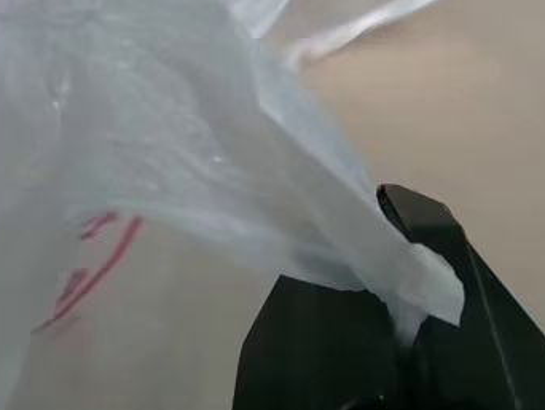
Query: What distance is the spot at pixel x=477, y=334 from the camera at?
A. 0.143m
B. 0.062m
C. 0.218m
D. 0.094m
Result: B. 0.062m
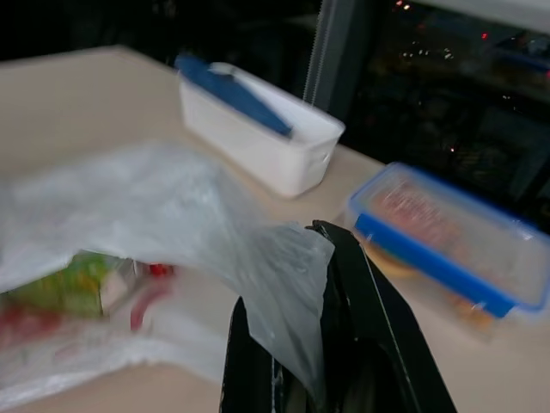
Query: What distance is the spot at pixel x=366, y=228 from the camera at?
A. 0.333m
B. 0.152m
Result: A. 0.333m
